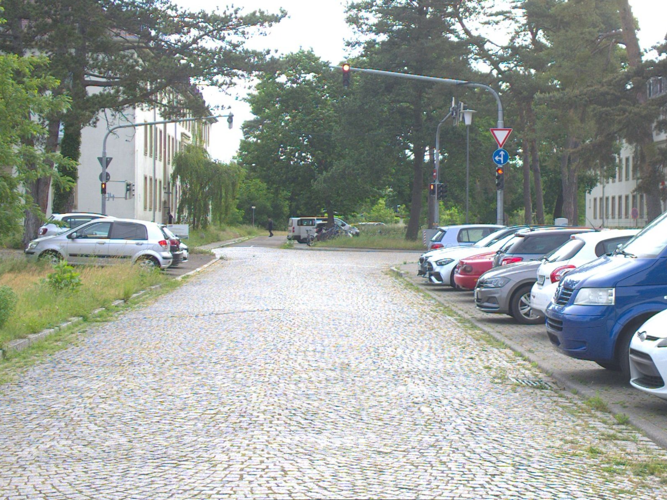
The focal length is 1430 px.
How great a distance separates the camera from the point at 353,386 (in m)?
13.5

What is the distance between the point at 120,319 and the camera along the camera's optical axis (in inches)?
867

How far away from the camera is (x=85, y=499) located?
7809 mm

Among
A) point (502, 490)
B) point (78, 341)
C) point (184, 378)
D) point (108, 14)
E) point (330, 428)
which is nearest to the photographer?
point (502, 490)

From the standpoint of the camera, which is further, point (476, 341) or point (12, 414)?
point (476, 341)

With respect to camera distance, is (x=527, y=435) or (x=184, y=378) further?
(x=184, y=378)

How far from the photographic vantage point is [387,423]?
11.0 meters

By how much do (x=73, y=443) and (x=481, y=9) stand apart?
68.5m

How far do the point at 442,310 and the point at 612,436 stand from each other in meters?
14.6

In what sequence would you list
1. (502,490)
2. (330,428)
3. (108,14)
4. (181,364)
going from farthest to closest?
(108,14) → (181,364) → (330,428) → (502,490)

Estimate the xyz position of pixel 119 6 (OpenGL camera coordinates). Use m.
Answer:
(-8.39, 9.47, -56.08)

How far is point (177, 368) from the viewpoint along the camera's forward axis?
48.4ft

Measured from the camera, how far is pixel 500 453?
32.0 ft

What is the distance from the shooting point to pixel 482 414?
11805 millimetres

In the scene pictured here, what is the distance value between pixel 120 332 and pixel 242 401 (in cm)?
783

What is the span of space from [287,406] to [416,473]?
10.0 feet

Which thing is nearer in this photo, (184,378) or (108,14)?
(184,378)

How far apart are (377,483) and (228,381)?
5.26 metres

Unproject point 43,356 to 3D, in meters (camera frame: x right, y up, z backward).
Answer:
(-3.39, -1.24, -16.74)

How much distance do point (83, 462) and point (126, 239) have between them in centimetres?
2804

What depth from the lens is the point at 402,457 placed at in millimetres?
9536

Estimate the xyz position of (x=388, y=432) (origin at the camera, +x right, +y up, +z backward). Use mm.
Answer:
(407, -1347, -10622)

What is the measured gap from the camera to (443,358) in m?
16.3
